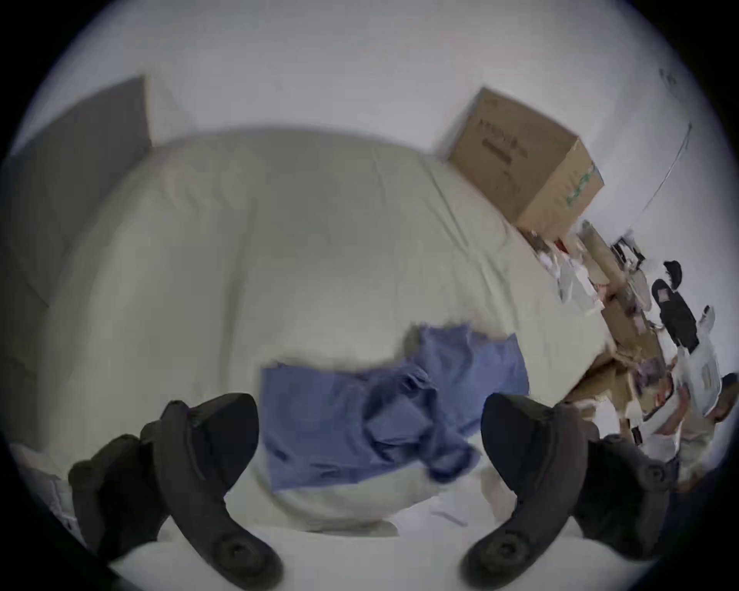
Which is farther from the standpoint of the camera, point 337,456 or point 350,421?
point 350,421

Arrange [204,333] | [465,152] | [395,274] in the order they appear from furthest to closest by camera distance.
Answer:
[465,152] → [395,274] → [204,333]

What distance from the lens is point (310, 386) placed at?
247mm

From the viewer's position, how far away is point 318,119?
2.413 feet

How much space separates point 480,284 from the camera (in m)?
0.450

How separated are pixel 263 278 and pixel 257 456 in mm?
248

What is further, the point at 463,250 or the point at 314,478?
the point at 463,250

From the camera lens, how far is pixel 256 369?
0.239m

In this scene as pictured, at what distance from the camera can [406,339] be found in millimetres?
321

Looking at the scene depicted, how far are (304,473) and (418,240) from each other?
1.536 feet

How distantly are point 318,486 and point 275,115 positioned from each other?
113.6cm

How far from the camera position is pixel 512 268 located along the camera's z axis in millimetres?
547

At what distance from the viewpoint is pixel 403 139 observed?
3.031 ft

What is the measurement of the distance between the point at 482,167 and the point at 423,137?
13.57 inches

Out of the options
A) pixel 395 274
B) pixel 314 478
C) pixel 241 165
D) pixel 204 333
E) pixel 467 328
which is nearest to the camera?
pixel 314 478

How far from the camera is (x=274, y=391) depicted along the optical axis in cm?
23.1

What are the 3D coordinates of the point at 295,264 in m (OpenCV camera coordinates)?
(-0.122, -0.052, 0.343)

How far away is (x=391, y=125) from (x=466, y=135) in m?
0.419

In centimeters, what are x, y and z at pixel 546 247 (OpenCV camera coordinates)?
(86.1, -24.0, 82.2)

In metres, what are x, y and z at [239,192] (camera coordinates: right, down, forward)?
(-0.300, -0.239, 0.412)

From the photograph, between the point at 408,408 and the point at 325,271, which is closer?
the point at 408,408

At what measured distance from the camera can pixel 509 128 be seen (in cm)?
65.6

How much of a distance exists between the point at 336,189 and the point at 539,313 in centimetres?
62.3
